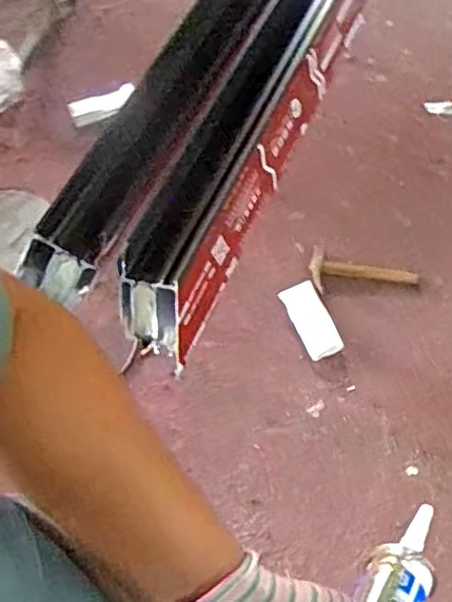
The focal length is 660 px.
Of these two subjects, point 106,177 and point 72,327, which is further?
point 106,177

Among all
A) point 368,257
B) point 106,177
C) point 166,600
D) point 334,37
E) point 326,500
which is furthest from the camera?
point 368,257

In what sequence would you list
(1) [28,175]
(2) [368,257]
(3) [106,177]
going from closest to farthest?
1. (3) [106,177]
2. (2) [368,257]
3. (1) [28,175]

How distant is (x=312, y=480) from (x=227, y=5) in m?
1.09

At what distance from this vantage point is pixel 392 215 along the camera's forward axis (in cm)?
188.2

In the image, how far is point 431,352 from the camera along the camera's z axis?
1670 millimetres

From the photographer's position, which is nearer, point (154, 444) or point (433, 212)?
point (154, 444)

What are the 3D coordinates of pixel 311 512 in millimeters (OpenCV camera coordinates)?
(210, 514, 1558)

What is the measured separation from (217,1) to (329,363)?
1005 mm

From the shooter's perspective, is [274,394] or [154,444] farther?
[274,394]

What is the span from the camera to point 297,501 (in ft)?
5.16

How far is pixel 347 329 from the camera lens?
1745 mm

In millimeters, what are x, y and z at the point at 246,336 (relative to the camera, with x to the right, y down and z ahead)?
(61, 98, 1775)

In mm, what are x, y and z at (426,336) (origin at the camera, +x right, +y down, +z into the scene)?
(536, 96, 1689)

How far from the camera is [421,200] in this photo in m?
1.92

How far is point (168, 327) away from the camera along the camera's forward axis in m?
0.72

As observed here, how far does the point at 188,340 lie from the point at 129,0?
6.986 feet

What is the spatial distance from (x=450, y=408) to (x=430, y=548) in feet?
1.15

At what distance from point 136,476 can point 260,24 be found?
0.70m

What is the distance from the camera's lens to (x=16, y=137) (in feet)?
7.61

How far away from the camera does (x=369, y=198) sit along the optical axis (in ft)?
6.25

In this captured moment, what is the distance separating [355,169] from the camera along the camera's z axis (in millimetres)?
1951

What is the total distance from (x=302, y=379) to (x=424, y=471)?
1.256 ft
